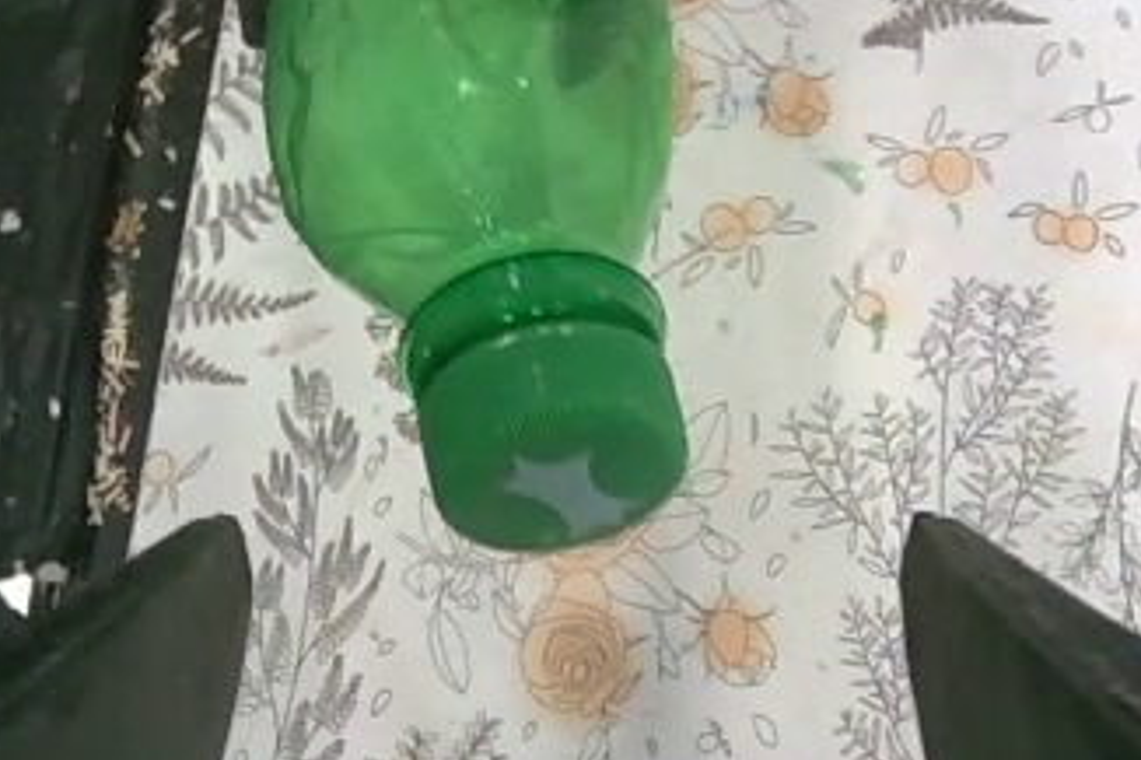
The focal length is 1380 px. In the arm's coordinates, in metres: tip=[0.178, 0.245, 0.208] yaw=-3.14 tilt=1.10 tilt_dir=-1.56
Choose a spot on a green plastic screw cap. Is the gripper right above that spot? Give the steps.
Green plastic screw cap: pixel (554, 429)
Where the gripper would land: (578, 558)
Offset right in the image ~ -0.002 m
Offset up in the image ~ 0.012 m
Image right, in the arm's axes = (cos(yaw), sin(yaw)) = (cos(-3.14), sin(-3.14)) = (-1.000, -0.002)
Image up, in the arm's axes = (-sin(yaw), cos(yaw)) = (0.002, -1.000)
Move = offset right * image right + offset up * image up = -0.002 * (-1.000, -0.002) + 0.012 * (0.002, -1.000) = (0.002, -0.012) m
Target = tip + move = (0.178, 0.245) + (0.002, -0.012) = (0.180, 0.233) m
Length of the move = sqrt(0.002**2 + (-0.012)**2) = 0.012 m
Lined up (within 0.02 m)? 0.012 < 0.02, so yes
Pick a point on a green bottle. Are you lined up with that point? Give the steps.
Green bottle: pixel (467, 92)
Where the gripper would land: (578, 558)
Offset right in the image ~ -0.014 m
Offset up in the image ~ 0.055 m
Image right, in the arm's axes = (cos(yaw), sin(yaw)) = (cos(-3.14), sin(-3.14)) = (-1.000, -0.002)
Image up, in the arm's axes = (-sin(yaw), cos(yaw)) = (0.002, -1.000)
Move = offset right * image right + offset up * image up = -0.014 * (-1.000, -0.002) + 0.055 * (0.002, -1.000) = (0.014, -0.055) m
Target = tip + move = (0.178, 0.245) + (0.014, -0.055) = (0.192, 0.190) m
Length of the move = sqrt(0.014**2 + (-0.055)**2) = 0.057 m
Lined up (within 0.02 m)? 0.057 >= 0.02, so no
